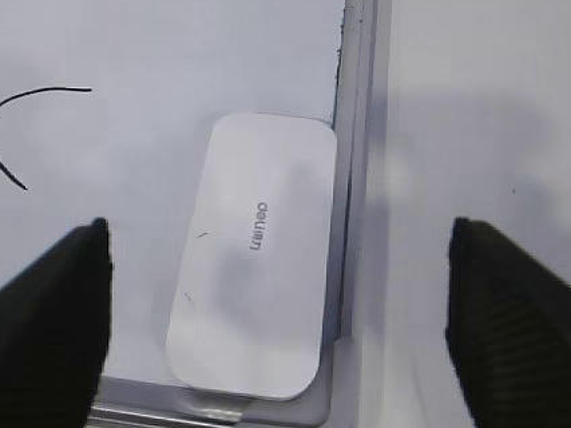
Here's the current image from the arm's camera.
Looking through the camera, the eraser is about 0.279 metres away.
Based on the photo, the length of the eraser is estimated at 0.131 metres.
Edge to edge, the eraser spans 0.061 metres.
